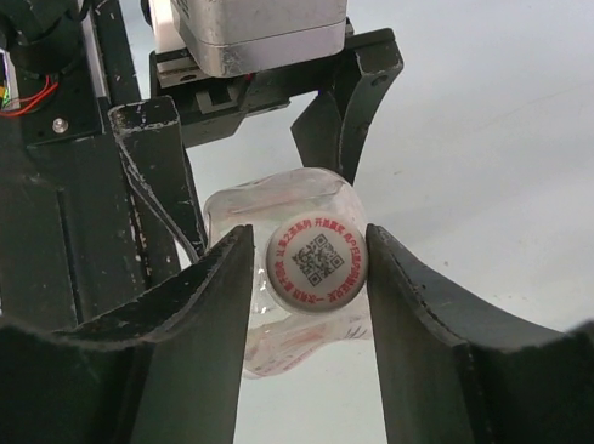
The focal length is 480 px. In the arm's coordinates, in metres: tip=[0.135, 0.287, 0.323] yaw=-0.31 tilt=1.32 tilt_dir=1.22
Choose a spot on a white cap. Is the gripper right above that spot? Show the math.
White cap: pixel (318, 252)
Going straight down, the gripper lands at: (307, 233)
Gap right in the image ≈ 0.002 m
Gap up in the image ≈ -0.009 m
Image right, in the arm's axes = (cos(yaw), sin(yaw)) = (cos(-0.31), sin(-0.31)) = (0.952, -0.305)
Image up, in the arm's axes = (-sin(yaw), cos(yaw)) = (0.305, 0.952)
Move = gap right × image right + gap up × image up = 0.002 × (0.952, -0.305) + (-0.009) × (0.305, 0.952) = (-0.001, -0.009) m
Goal = tip + move = (0.135, 0.287) + (-0.001, -0.009) = (0.134, 0.278) m
Distance to move = √((-0.001)² + (-0.009)²) = 0.009 m
Lined up (within 0.02 m)? 0.009 < 0.02, so yes
